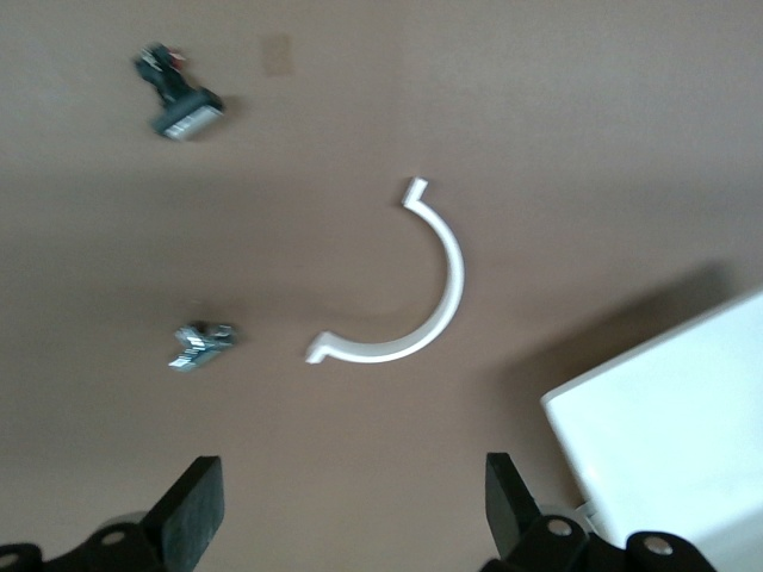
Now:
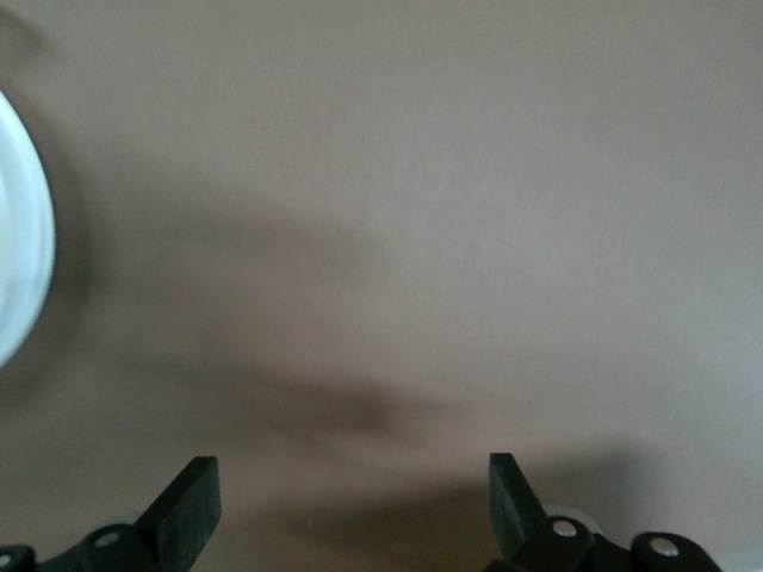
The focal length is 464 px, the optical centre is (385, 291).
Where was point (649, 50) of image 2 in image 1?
[682, 76]
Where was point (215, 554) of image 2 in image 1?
[537, 357]
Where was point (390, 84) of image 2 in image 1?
[567, 141]
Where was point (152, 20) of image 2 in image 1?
[469, 155]
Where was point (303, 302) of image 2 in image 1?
[551, 243]
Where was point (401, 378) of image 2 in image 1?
[599, 261]
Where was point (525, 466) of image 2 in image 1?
[664, 282]
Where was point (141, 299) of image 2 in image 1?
[488, 264]
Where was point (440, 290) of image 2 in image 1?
[608, 218]
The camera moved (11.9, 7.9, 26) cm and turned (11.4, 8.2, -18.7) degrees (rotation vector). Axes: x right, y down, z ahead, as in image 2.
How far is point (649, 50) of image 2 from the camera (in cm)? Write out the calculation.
Match in image 1: (682, 76)
Lens distortion: small
Without the rotation = (682, 76) rotated by (-11.4, -8.2, 18.7) degrees = (617, 272)
Disparity in y = 272 - 50 = 222 px
Pixels from centre = 272 - 291 = -19 px
Depth = (focal length * move down - pixels from centre * move ahead) / disparity = (464 * 7.9 - (-19) * 26) / 222 = (3665.6 - (-494)) / 222 = 4159.6 / 222 = 18.7 cm
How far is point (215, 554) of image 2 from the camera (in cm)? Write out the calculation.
Match in image 1: (537, 357)
Lens distortion: small
Without the rotation = (537, 357) rotated by (-11.4, -8.2, 18.7) degrees = (429, 487)
Disparity in x = 429 - 215 = 214 px
Pixels from centre = 429 - 385 = 44 px
Depth = (focal length * move right - pixels from centre * move ahead) / disparity = (464 * 11.9 - 44 * 26) / 214 = (5521.6 - 1144) / 214 = 4377.6 / 214 = 20.5 cm
